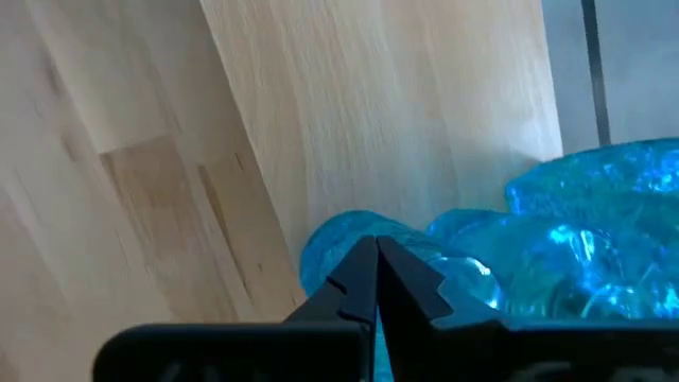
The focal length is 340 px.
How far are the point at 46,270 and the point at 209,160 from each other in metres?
0.102

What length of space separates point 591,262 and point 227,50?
18.4 centimetres

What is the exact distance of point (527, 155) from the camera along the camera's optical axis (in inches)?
9.04

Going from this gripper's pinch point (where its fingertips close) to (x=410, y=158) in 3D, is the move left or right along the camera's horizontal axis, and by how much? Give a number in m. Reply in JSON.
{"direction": "right", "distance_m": 0.026}

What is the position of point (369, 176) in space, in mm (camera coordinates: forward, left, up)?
(192, -13, 8)

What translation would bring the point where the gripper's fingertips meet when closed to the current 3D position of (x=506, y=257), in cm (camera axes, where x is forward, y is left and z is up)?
(4.5, -6.1, -1.1)

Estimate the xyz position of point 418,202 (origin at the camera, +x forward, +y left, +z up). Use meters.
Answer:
(0.205, -0.043, -0.006)

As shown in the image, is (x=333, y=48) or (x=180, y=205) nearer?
(x=333, y=48)

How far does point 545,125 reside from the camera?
23.2 centimetres

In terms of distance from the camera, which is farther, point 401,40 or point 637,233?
point 401,40

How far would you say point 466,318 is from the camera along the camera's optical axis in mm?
58

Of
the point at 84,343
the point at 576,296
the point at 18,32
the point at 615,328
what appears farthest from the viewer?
the point at 84,343

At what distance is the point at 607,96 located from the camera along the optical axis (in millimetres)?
1483

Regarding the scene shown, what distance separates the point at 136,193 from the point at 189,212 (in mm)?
30

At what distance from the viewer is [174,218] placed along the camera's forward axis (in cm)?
20.1

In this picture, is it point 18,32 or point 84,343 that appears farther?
point 84,343

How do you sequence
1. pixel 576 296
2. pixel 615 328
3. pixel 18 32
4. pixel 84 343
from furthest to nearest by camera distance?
1. pixel 84 343
2. pixel 18 32
3. pixel 576 296
4. pixel 615 328

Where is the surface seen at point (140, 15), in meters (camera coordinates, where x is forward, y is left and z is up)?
(0.183, 0.110, 0.094)

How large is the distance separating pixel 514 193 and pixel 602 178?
55 mm

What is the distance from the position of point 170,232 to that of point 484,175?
195mm

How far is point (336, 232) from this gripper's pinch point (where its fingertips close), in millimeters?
70

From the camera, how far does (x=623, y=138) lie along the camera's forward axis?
1.550 metres

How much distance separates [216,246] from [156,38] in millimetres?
122

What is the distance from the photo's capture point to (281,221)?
0.178 metres

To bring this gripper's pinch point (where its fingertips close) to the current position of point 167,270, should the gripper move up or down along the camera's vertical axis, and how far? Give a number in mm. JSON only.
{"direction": "down", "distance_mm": 28}

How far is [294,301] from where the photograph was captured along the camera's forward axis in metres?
0.233

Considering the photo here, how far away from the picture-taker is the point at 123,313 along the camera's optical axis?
0.649ft
